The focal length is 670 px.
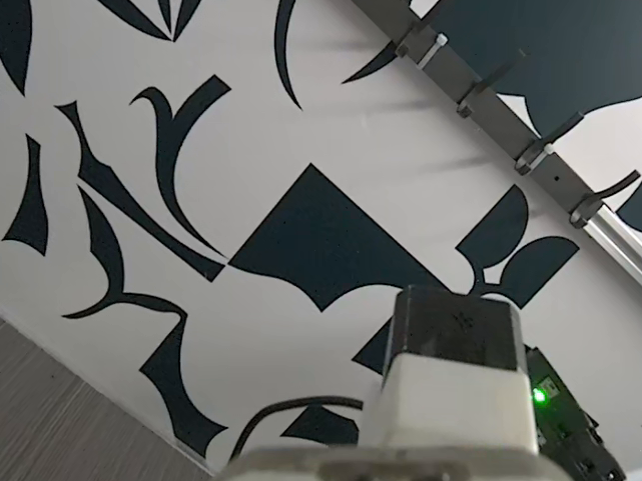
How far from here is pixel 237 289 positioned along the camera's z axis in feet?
2.343

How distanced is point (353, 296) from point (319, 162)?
0.138 m

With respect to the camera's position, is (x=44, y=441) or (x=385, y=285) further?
(x=385, y=285)

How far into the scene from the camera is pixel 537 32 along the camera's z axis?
2.001 feet

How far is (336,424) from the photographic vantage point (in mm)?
755

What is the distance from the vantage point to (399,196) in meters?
0.668

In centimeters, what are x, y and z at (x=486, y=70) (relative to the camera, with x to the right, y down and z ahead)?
(15.9, -15.0, 62.3)

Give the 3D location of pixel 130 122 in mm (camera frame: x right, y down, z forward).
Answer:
(-179, -107, 670)

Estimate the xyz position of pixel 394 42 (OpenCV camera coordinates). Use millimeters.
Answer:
(69, -166, 599)

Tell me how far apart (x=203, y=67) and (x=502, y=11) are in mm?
282

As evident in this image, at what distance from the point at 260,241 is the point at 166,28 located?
0.686 feet

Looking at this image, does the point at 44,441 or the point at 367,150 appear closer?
the point at 44,441

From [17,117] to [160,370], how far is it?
0.280 metres

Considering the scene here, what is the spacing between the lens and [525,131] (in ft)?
1.991

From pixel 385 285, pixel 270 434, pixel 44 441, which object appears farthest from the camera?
pixel 270 434

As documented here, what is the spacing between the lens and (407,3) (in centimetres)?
61.1

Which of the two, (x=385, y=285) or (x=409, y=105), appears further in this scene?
(x=385, y=285)

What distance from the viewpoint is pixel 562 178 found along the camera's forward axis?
0.617 metres

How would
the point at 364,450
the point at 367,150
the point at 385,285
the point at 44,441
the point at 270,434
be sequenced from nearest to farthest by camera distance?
1. the point at 364,450
2. the point at 44,441
3. the point at 367,150
4. the point at 385,285
5. the point at 270,434

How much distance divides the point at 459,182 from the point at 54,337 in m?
0.457

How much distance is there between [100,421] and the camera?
660 millimetres

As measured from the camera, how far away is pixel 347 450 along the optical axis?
79 millimetres

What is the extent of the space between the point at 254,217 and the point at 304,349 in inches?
5.80
